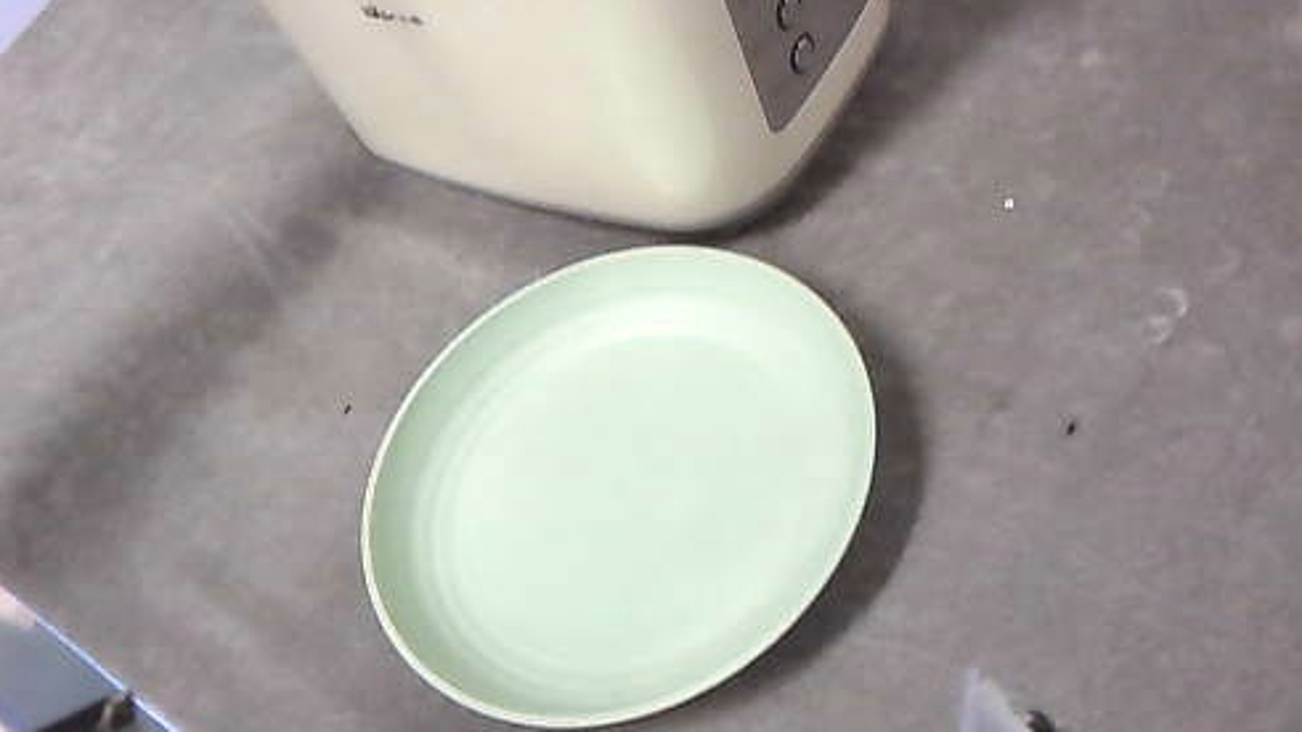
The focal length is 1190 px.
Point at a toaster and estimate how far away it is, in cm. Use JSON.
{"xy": [613, 41], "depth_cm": 40.3}
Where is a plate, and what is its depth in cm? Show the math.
Position in the image: (619, 484)
Endpoints: (426, 678), (813, 292)
Size in pixels = √((813 − 426)² + (678 − 292)²) = 547 px
Actual size ≈ 19.9 cm
Distance from the camera = focal length × actual size ÷ size in pixels = 1190 × 19.9 ÷ 547 = 43.3 cm
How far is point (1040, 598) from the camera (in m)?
0.375
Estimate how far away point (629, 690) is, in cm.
40.7
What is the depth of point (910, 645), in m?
0.385
